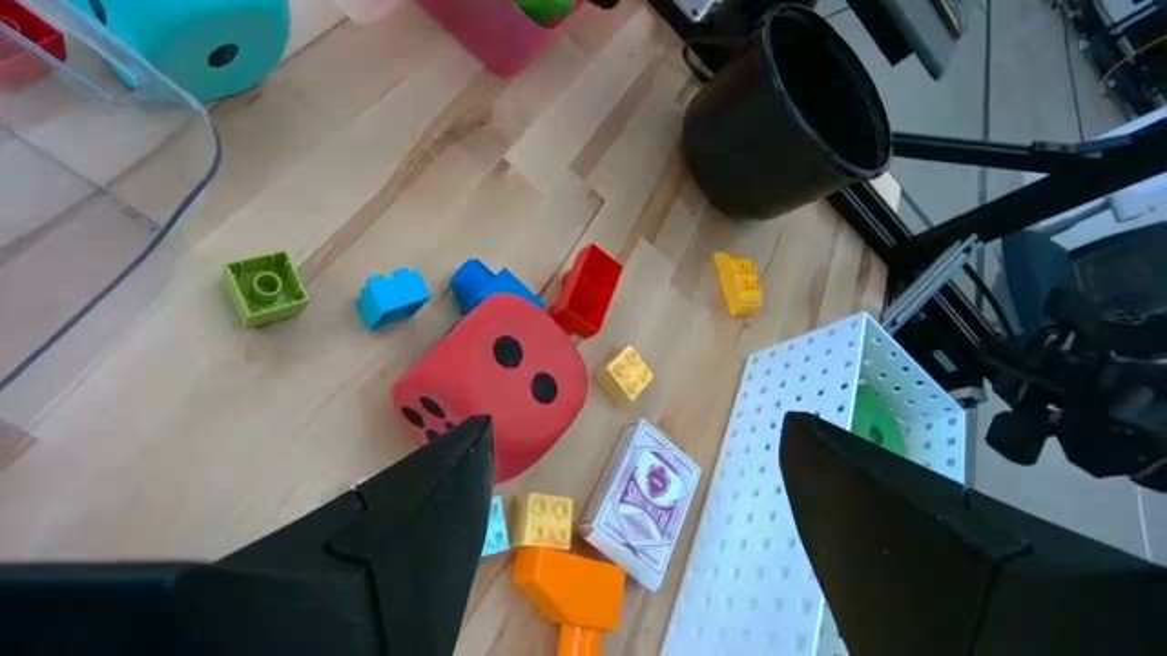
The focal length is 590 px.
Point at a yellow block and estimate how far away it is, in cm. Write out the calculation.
Location: (735, 266)
Edge pixels: (733, 257), (748, 314)
Size in the image = √((748 - 733)² + (314 - 257)²) = 59 px
Physical size ≈ 5.5 cm
Distance = focal length × physical size / size in the image = 590 × 5.5 / 59 = 55.0 cm
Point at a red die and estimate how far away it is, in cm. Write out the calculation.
Location: (504, 370)
Edge pixels: (446, 337), (550, 447)
Size in the image = √((550 - 446)² + (447 - 337)²) = 151 px
Physical size ≈ 7.8 cm
Distance = focal length × physical size / size in the image = 590 × 7.8 / 151 = 30.5 cm
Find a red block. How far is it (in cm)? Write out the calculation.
Location: (577, 310)
Edge pixels: (564, 281), (609, 301)
Size in the image = √((609 - 564)² + (301 - 281)²) = 49 px
Physical size ≈ 3.5 cm
Distance = focal length × physical size / size in the image = 590 × 3.5 / 49 = 42.1 cm
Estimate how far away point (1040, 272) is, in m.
2.100
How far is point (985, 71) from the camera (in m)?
4.168
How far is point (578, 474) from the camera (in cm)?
40.7
